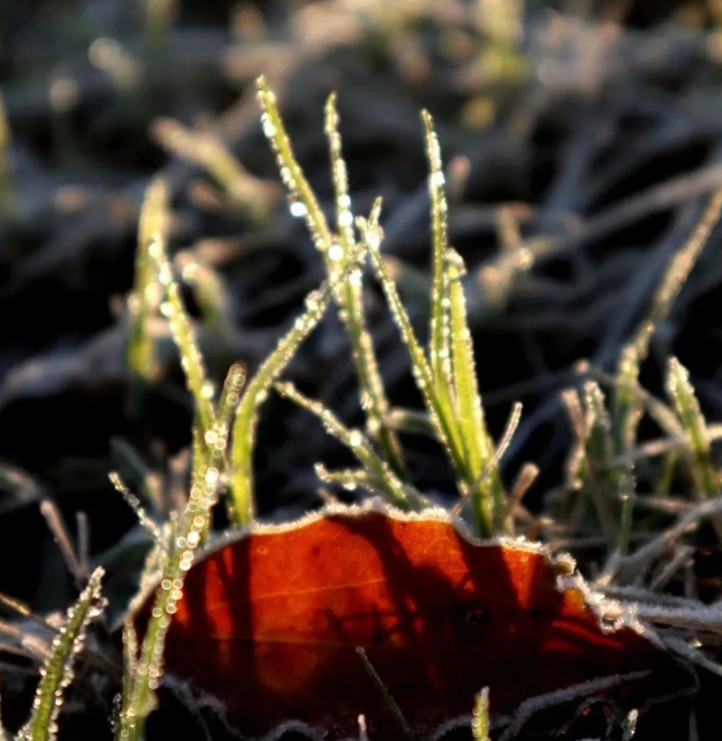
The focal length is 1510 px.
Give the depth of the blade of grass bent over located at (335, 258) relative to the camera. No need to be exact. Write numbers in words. eighteen centimetres
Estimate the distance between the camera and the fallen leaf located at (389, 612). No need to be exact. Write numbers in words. sixteen centimetres
